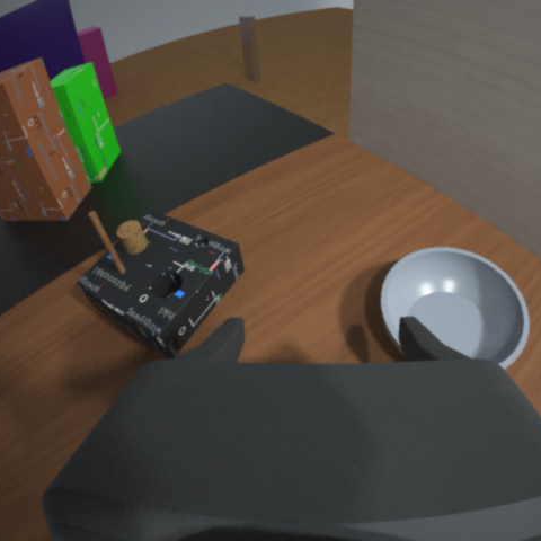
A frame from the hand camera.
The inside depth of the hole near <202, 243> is 0.5 cm.
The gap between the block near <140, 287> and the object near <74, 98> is 13.1 cm.
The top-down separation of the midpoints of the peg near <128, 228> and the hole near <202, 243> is 4.9 cm.
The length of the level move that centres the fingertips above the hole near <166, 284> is 10.3 cm.
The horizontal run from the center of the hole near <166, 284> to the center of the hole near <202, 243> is 3.8 cm.
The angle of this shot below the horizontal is 49°.
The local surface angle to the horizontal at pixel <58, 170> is 90°.
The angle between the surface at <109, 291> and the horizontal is 0°.
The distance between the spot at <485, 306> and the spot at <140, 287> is 21.8 cm.
